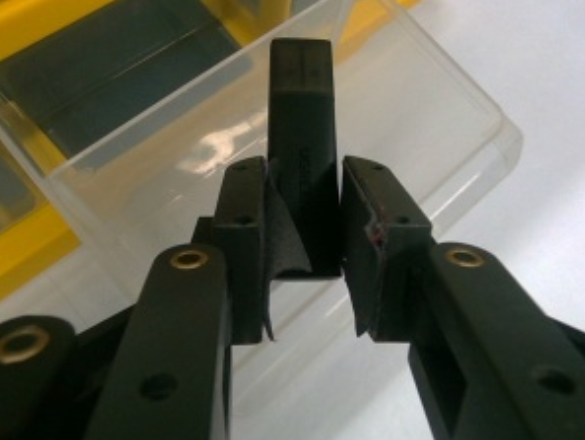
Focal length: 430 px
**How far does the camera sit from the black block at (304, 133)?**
3.9 inches

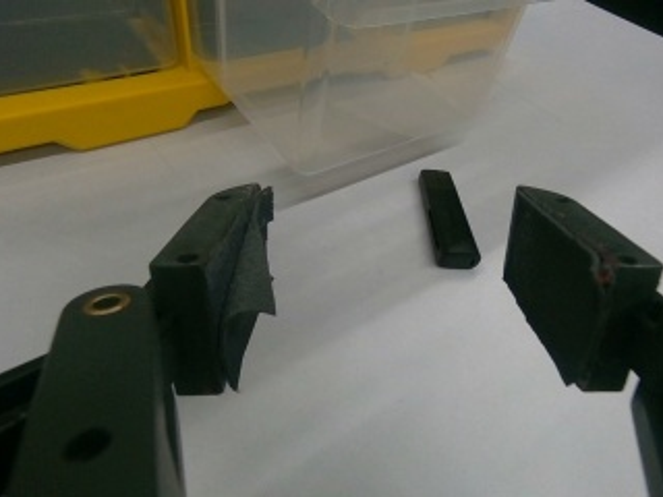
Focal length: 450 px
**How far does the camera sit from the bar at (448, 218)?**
8.0 inches

